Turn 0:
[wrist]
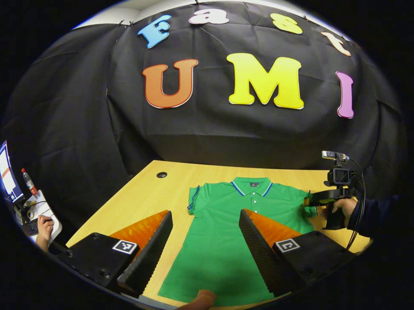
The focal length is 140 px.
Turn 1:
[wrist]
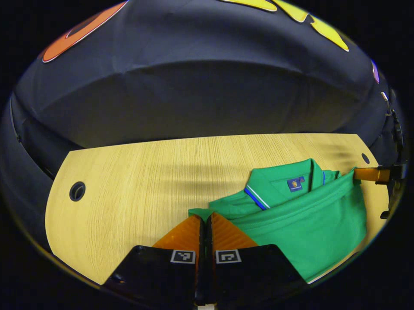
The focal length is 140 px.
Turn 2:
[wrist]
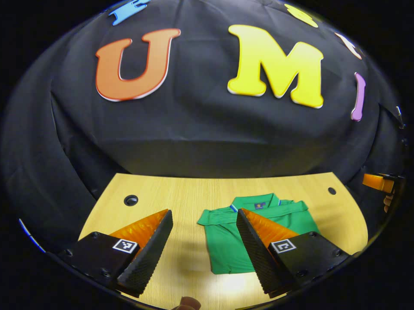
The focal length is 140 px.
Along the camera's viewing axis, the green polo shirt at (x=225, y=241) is 28.2 centimetres out.
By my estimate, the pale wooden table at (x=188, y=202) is 42.4 centimetres from the camera.
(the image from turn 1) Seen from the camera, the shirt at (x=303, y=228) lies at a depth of 13.9 centimetres.
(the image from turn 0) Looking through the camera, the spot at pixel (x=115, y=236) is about 7.6 centimetres away.
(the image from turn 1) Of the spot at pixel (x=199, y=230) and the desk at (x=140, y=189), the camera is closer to the spot at pixel (x=199, y=230).
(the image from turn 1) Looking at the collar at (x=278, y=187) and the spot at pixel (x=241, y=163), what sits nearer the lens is the collar at (x=278, y=187).
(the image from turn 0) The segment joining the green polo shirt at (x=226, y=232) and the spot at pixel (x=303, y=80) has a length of 73.3 centimetres.
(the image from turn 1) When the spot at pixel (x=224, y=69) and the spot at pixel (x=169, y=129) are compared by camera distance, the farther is the spot at pixel (x=169, y=129).
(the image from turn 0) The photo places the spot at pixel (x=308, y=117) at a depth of 47.9 centimetres.
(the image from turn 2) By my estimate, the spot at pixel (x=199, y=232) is 33.5 centimetres from the camera.
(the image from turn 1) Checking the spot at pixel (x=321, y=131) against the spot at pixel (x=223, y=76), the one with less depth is the spot at pixel (x=223, y=76).
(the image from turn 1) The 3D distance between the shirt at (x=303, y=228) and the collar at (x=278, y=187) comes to 9.1 centimetres.
